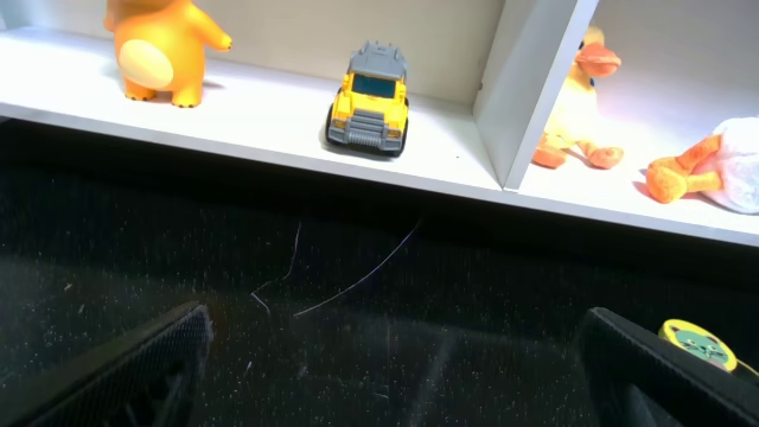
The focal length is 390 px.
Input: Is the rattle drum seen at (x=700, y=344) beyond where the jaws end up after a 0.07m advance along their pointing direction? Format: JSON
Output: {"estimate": true}
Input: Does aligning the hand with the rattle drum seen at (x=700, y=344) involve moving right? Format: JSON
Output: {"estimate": true}
